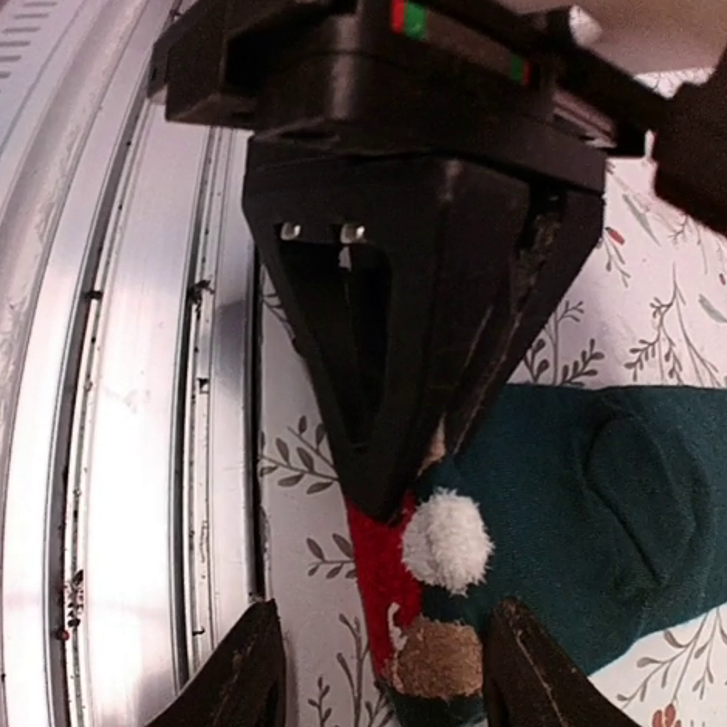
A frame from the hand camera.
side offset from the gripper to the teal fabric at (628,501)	right: 7.6 cm
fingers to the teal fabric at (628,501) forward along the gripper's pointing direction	4.9 cm
